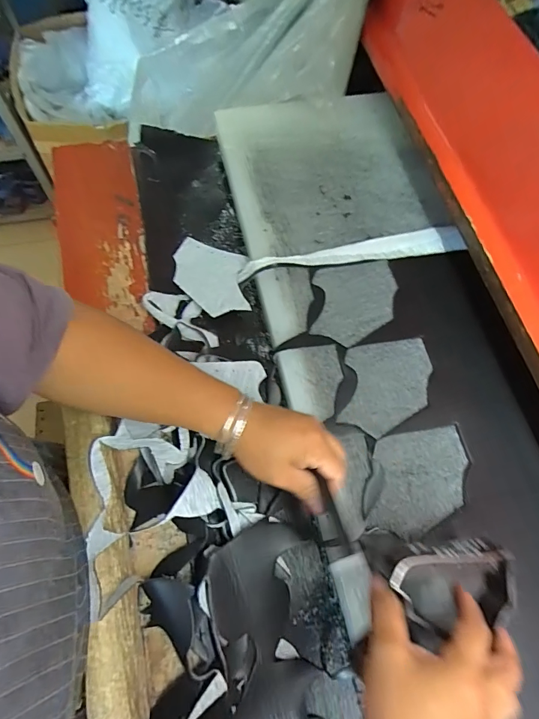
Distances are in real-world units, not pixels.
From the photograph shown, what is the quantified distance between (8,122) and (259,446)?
52.78 inches

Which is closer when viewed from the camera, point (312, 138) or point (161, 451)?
point (161, 451)

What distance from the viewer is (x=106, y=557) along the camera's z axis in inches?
14.01

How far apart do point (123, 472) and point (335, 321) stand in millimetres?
297

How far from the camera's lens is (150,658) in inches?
14.15

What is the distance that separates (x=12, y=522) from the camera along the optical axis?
21.9cm

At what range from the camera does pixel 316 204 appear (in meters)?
0.540

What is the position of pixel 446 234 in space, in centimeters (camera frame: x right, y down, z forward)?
(24.1, -17.0, 53.2)

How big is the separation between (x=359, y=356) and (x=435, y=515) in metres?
0.189

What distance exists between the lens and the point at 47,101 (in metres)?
1.126

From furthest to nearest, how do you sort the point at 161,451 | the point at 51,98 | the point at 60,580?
the point at 51,98 → the point at 161,451 → the point at 60,580

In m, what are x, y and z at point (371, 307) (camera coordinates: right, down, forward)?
(0.128, -0.065, 0.489)

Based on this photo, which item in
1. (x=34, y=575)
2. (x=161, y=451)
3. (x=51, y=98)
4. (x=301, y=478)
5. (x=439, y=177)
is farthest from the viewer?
(x=51, y=98)

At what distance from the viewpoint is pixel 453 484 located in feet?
1.373

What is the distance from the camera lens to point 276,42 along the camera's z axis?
0.605 m

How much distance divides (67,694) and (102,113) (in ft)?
4.213

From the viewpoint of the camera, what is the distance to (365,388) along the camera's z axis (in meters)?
0.453

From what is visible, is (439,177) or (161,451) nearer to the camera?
(161,451)

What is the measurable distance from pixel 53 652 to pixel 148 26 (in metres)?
1.200

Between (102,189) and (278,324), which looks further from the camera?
(102,189)

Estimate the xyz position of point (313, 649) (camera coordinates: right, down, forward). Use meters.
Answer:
(0.043, 0.286, 0.384)

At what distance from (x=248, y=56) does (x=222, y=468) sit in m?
0.670

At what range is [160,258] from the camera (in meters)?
0.515
